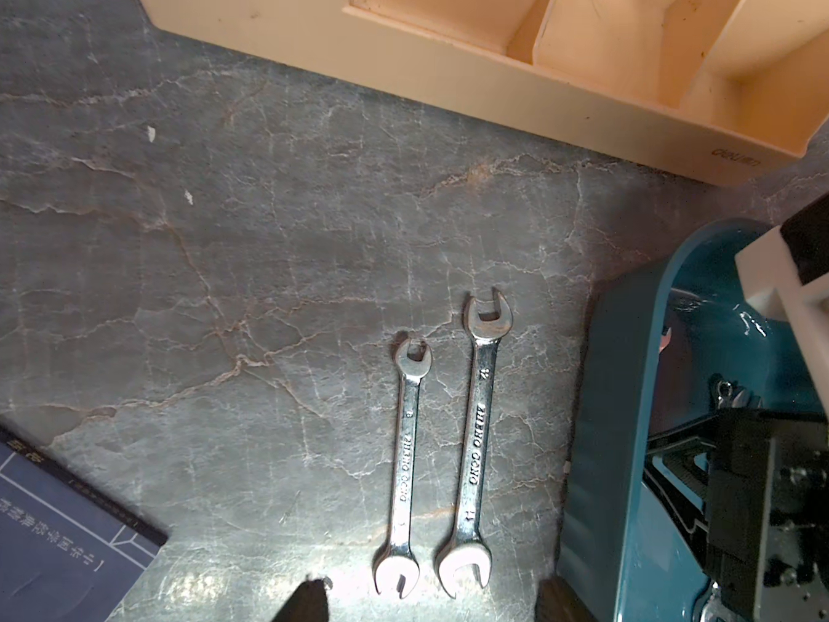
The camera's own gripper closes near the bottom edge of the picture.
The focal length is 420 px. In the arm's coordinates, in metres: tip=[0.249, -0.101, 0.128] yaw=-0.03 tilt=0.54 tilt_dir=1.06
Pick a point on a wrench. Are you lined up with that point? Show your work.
Wrench: pixel (397, 570)
Where the gripper would land: (369, 473)
Gap right in the picture: about 0.013 m
Gap up in the picture: about -0.046 m
Picture right, in the arm's axes = (cos(yaw), sin(yaw)) = (cos(-0.03), sin(-0.03)) = (1.000, -0.030)
Picture up, in the arm's axes = (-sin(yaw), cos(yaw)) = (0.030, 1.000)
Move = gap right * picture right + gap up * picture up = 0.013 * (1.000, -0.030) + (-0.046) * (0.030, 1.000) = (0.012, -0.046) m
Goal = tip + move = (0.249, -0.101) + (0.012, -0.046) = (0.261, -0.147) m
Distance to move = sqrt(0.012^2 + (-0.046)^2) = 0.048 m
Lined up (within 0.02 m)? 0.048 >= 0.02, so no
